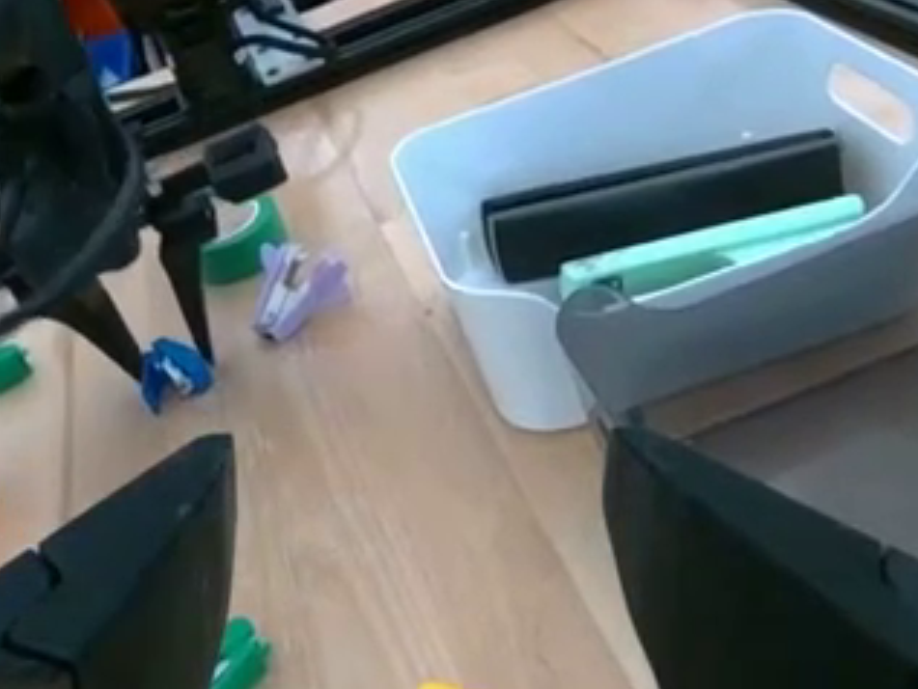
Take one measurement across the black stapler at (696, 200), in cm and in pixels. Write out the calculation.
True size ≈ 14.7 cm
Edges: (486, 245), (840, 170)
Size in pixels = sqrt((840 - 486)^2 + (245 - 170)^2) = 362 px
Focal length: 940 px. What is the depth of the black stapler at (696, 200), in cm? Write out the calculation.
Depth = focal length * true size / size in pixels = 940 * 14.7 / 362 = 38.2 cm
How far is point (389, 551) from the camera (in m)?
0.352
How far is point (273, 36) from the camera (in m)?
0.723
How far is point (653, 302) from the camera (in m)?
0.318
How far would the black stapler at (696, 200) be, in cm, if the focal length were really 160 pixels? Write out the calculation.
Depth = focal length * true size / size in pixels = 160 * 14.7 / 362 = 6.5 cm
